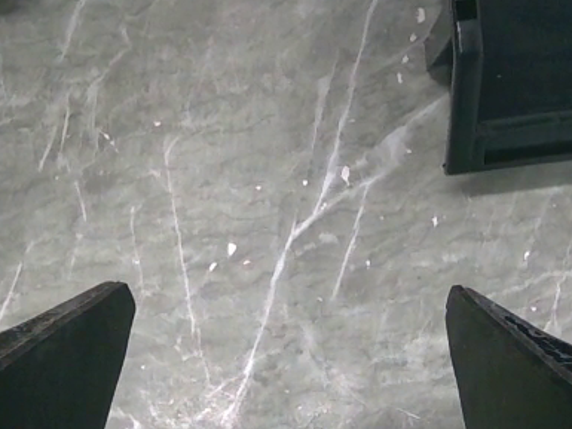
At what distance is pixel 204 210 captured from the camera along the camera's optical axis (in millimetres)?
292

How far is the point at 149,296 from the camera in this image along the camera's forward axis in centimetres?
29.8

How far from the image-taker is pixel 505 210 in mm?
275

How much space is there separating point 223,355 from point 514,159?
0.551 feet

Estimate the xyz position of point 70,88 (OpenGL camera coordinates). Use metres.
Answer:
(-0.107, 0.063, -0.296)

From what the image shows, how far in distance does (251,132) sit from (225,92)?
2.4cm

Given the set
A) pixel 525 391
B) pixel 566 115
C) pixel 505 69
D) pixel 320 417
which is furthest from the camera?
pixel 320 417

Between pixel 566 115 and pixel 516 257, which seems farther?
pixel 516 257

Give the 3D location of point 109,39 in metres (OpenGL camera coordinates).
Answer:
(-0.087, 0.086, -0.292)

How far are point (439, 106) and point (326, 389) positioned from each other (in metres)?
0.150

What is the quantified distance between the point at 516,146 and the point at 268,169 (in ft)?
0.380

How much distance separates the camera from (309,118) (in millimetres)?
283

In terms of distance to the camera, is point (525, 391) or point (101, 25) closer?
point (525, 391)

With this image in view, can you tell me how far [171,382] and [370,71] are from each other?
0.185 meters

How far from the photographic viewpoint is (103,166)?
11.67 inches

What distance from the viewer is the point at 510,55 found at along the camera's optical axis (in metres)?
0.268

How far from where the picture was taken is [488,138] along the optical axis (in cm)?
22.9

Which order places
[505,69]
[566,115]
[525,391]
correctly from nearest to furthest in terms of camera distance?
1. [525,391]
2. [566,115]
3. [505,69]

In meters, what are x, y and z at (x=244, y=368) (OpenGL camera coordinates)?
(-0.021, -0.078, -0.294)

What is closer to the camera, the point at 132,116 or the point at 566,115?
the point at 566,115

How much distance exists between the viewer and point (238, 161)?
28.9cm

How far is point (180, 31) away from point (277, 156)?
7.7cm

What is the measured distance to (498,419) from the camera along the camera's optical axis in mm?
120
